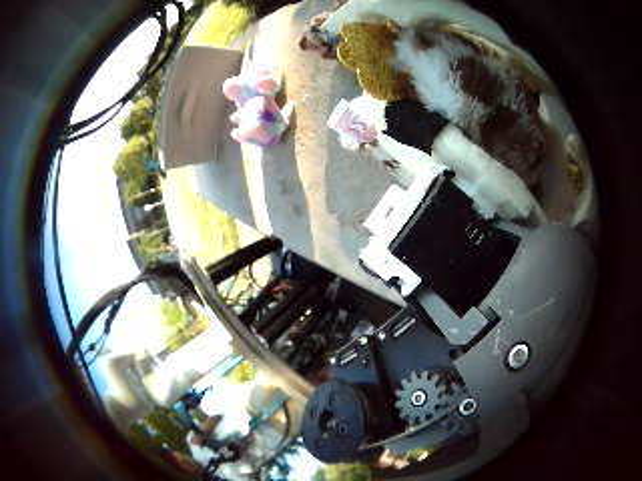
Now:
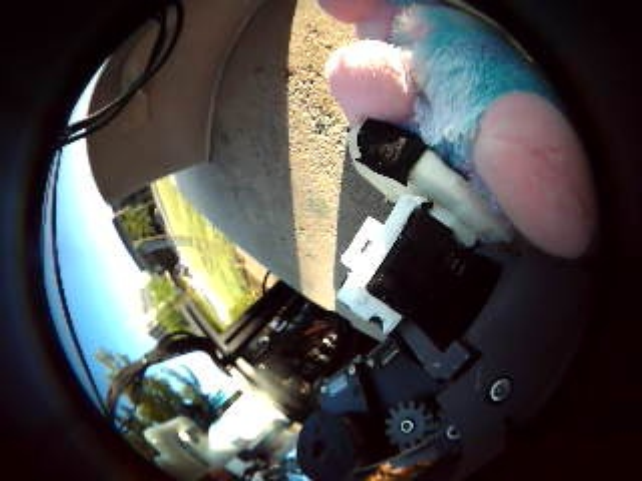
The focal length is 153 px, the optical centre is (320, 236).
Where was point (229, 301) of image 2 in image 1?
hidden
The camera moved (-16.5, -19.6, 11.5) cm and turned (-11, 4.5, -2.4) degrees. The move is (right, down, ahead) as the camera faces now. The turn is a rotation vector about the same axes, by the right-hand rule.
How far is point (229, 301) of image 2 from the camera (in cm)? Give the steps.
Match in image 1: hidden, so can't triangulate
Estimated depth ≈ 387.2 cm
